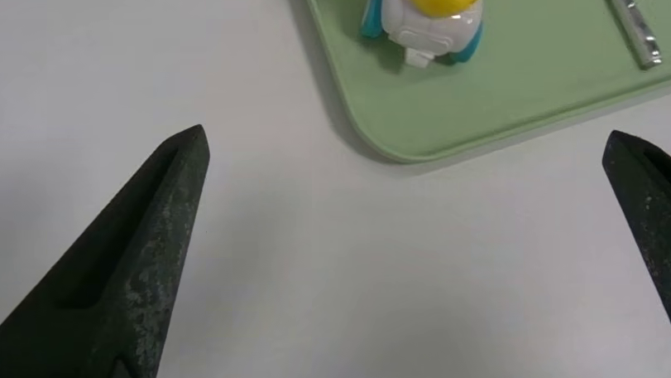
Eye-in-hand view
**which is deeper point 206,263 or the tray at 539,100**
The tray at 539,100

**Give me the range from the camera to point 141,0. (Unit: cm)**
25.4 centimeters

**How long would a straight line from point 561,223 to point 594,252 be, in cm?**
2.2 centimeters

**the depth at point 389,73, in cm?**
26.4 centimeters

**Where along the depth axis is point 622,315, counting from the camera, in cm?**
25.8 centimeters

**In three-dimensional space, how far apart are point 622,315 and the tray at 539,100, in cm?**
11.5 centimeters

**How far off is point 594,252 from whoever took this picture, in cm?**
26.2 centimeters

